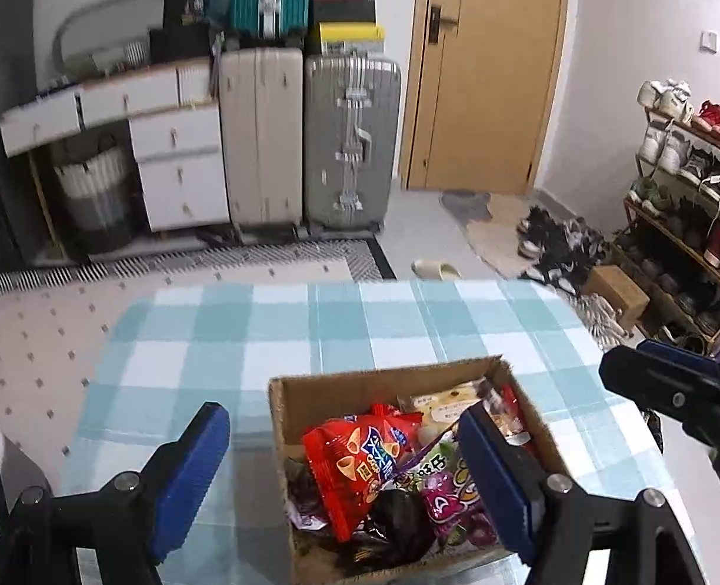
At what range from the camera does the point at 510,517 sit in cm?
7.3

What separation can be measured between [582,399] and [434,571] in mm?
349

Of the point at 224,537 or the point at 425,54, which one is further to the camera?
the point at 425,54

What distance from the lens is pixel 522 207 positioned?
243.2 centimetres

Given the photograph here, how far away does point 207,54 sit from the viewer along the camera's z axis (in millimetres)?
1209

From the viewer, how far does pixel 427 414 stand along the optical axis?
312mm

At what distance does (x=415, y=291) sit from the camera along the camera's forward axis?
0.609 meters

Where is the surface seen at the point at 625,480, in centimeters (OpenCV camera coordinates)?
(34.0, 22.8, 31.8)

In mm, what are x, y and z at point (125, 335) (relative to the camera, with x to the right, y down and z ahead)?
(-352, 60, 459)

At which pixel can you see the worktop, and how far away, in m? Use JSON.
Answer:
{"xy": [236, 367], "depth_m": 0.442}

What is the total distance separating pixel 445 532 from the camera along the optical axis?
22.3cm

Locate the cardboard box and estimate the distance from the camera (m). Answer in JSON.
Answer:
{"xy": [383, 581], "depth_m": 0.186}

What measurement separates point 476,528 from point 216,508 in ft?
0.802

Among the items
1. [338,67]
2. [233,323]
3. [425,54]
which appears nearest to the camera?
[233,323]

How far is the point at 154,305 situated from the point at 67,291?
135.7 centimetres

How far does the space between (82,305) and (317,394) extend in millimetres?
1542

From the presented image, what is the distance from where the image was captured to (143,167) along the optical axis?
4.444 feet

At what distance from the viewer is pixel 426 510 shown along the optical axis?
0.788ft

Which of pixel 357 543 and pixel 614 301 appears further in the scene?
pixel 614 301

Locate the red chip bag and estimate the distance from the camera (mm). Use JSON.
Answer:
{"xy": [354, 467], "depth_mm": 237}
